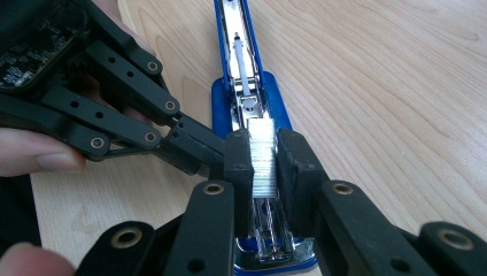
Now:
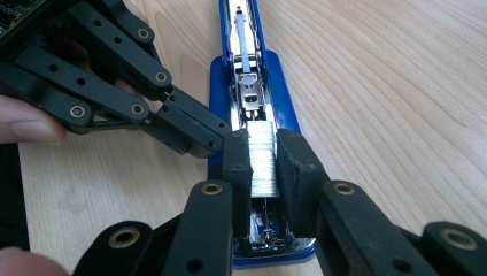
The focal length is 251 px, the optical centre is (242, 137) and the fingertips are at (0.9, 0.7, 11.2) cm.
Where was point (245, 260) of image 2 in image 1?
[253, 272]
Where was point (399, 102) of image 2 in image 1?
[388, 117]
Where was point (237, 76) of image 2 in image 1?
[238, 99]
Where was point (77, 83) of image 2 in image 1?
[96, 116]
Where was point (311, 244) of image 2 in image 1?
[314, 253]
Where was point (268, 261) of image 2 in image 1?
[275, 272]
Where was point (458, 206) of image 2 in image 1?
[446, 212]
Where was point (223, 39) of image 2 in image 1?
[223, 64]
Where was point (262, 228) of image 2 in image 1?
[268, 242]
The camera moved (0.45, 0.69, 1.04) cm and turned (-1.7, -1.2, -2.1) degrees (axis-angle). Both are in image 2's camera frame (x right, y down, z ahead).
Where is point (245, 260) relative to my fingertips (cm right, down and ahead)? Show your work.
Same point in image 1: (253, 272)
Lens distortion: small
With the camera's turn undone = (253, 272) rotated by (1.7, 1.2, 2.1) degrees = (253, 263)
Parallax in x = 253 - 245 = 8 px, too small to triangulate
Depth ≈ 11.9 cm
Right of the camera = (x - centre x) × depth / focal length = (245 - 242) × 11.9 / 251 = 0.1 cm
Down from the camera = (y - centre y) × depth / focal length = (260 - 137) × 11.9 / 251 = 5.8 cm
Offset = (right, down, depth) - fingertips = (0.1, 5.8, 11.9) - (0.9, 0.7, 11.2) = (-0.8, 5.1, 0.7) cm
Would the fingertips close on that exact spot? no
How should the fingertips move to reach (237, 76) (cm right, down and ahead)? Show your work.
Same point in image 1: (238, 99)
Lens distortion: small
With the camera's turn undone = (238, 99) rotated by (1.7, 1.2, 2.1) degrees = (245, 91)
Parallax in y = 91 - 76 = 15 px
Pixels from centre = 91 - 137 = -46 px
Depth = (focal length × move down - pixels from centre × move ahead) / parallax = (251 × 0.69 - (-46) × 1.04) / 15 = (173.19 - (-47.84)) / 15 = 221.03 / 15 = 14.7 cm
Right of the camera = (x - centre x) × depth / focal length = (237 - 242) × 14.7 / 251 = -0.3 cm
Down from the camera = (y - centre y) × depth / focal length = (76 - 137) × 14.7 / 251 = -3.6 cm
Offset = (right, down, depth) - fingertips = (-0.3, -3.6, 14.7) - (0.9, 0.7, 11.2) = (-1.2, -4.3, 3.5) cm
Would the fingertips close on that exact spot? no
